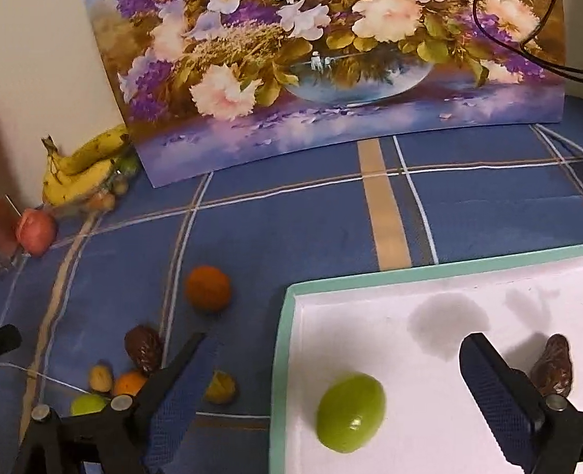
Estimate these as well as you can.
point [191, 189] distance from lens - 39.6 cm
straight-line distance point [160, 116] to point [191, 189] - 10.7 cm
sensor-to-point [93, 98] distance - 40.8 cm
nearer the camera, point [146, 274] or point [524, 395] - point [524, 395]
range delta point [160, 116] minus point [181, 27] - 7.0 cm
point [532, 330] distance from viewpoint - 17.2 cm
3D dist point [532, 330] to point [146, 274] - 36.1 cm
